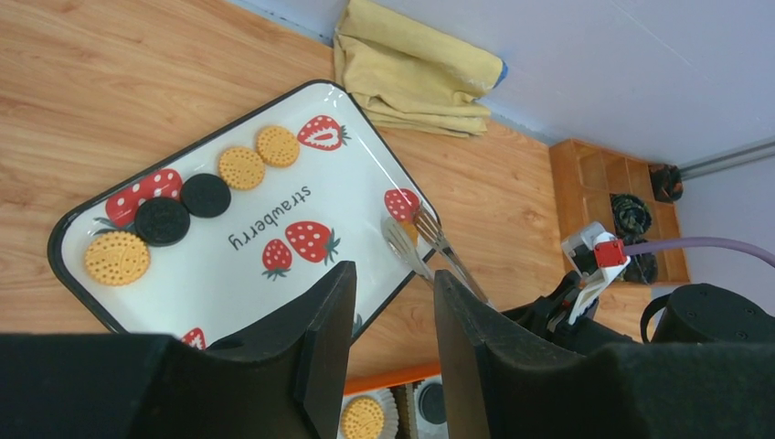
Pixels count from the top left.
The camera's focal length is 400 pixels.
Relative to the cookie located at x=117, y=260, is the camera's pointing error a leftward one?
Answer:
no
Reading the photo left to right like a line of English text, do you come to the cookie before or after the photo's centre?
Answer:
before
